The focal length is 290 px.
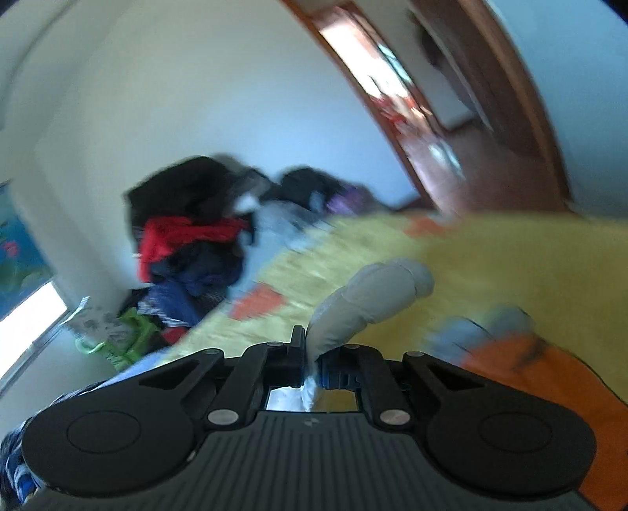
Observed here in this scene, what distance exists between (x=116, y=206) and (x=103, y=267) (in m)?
0.719

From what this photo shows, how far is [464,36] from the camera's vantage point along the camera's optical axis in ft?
3.922

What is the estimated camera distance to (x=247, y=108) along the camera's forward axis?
161.1 centimetres

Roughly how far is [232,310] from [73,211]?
2716 millimetres

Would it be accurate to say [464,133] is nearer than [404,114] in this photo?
Yes

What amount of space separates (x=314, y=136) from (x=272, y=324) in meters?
1.548

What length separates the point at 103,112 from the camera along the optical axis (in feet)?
5.419

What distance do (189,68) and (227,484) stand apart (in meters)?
2.108

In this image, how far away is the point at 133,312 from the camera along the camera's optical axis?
2043mm

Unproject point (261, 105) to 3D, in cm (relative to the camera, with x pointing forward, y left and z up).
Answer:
(160.4, 29.6, 96.9)

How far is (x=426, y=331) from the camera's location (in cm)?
20.4

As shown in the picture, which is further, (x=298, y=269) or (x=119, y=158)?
(x=119, y=158)

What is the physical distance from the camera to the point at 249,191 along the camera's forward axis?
62.54 inches

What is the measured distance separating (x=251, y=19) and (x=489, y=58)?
1.462 meters

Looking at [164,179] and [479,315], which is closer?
[479,315]

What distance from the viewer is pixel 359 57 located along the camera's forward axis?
271.7 centimetres

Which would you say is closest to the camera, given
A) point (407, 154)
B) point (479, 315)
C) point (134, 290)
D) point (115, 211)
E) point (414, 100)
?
point (479, 315)

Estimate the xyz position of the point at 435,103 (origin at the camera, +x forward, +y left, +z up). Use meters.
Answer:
(2.790, -1.443, 1.840)

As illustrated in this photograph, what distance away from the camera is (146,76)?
4.978 ft

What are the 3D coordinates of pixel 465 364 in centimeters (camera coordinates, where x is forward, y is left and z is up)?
(15.7, -9.8, -6.4)

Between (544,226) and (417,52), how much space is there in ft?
11.376

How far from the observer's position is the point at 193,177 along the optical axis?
4.860 feet

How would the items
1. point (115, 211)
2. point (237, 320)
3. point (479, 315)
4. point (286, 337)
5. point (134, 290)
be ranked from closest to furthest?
point (479, 315), point (286, 337), point (237, 320), point (115, 211), point (134, 290)
